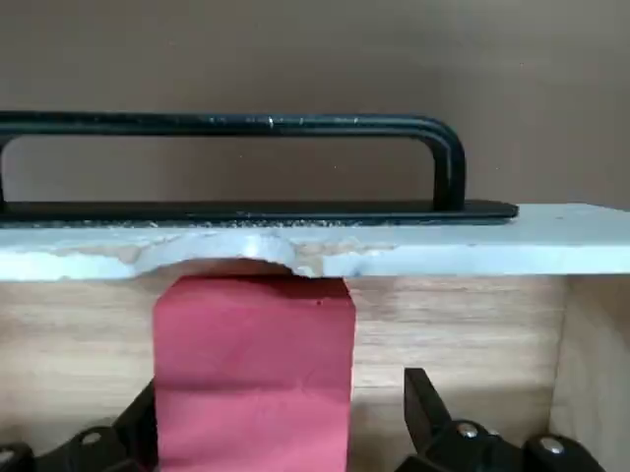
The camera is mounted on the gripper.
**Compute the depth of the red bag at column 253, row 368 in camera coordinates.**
Approx. 110 mm

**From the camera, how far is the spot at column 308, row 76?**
Approx. 256 mm

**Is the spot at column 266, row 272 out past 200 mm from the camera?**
No

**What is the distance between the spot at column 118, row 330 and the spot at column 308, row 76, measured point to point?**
Approx. 193 mm

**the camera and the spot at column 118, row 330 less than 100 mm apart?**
No

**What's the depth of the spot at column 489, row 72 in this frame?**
Approx. 263 mm

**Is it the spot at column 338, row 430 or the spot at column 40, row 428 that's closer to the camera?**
The spot at column 338, row 430

